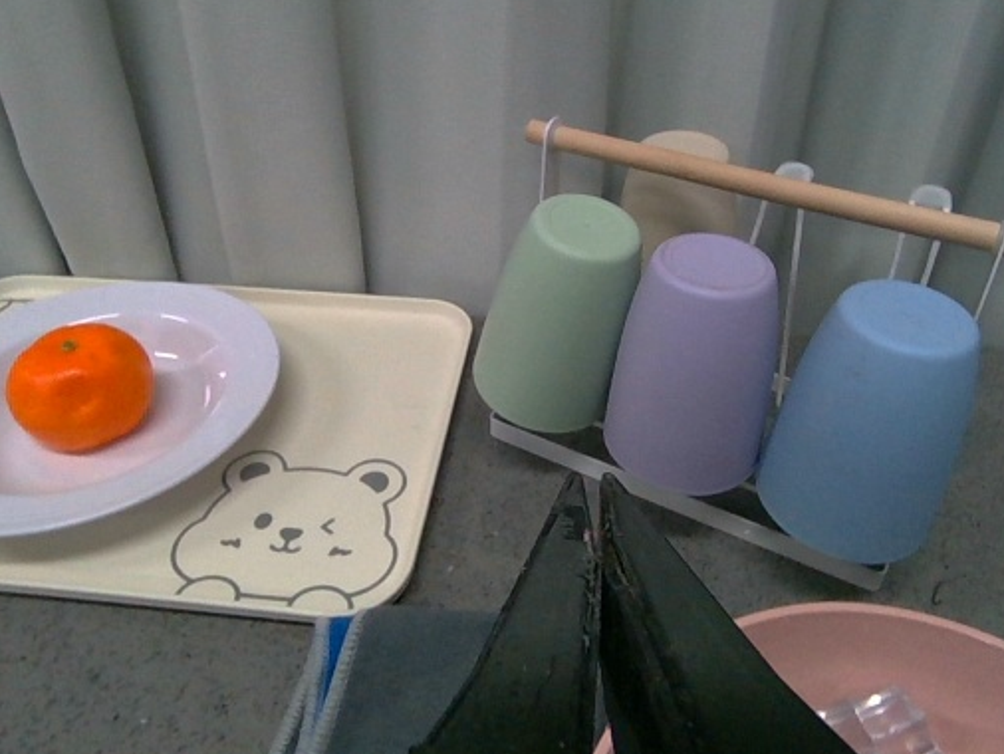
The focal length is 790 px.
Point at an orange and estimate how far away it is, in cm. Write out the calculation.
Pixel: (80, 385)
Opposite edges: (55, 331), (105, 443)
Size in pixels = √((105 - 55)² + (443 - 331)²) = 123 px
Physical size ≈ 7.1 cm
Depth = focal length · physical size / size in pixels = 790 · 7.1 / 123 = 45.6 cm
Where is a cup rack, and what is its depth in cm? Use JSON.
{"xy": [927, 217], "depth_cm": 35.7}
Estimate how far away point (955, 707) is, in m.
0.262
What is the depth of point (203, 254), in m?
0.602
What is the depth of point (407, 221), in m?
0.577
